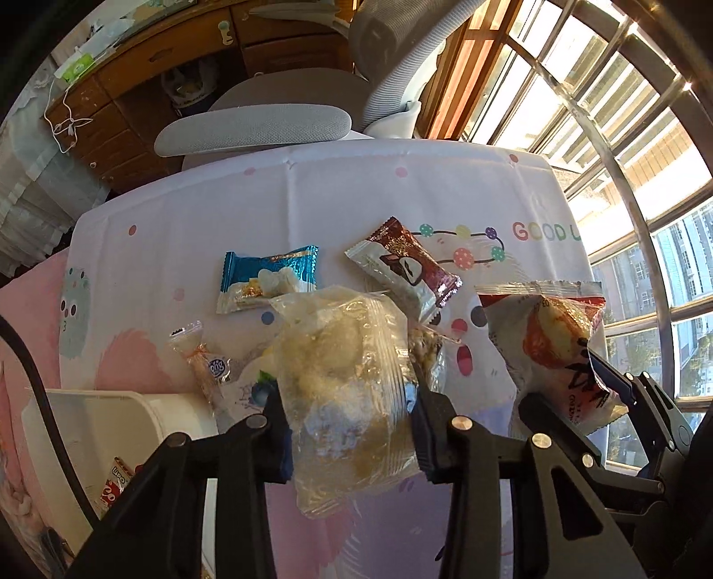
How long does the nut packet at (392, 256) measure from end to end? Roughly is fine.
8 centimeters
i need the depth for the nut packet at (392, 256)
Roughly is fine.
20 centimeters
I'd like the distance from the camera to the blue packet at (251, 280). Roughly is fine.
19 centimeters
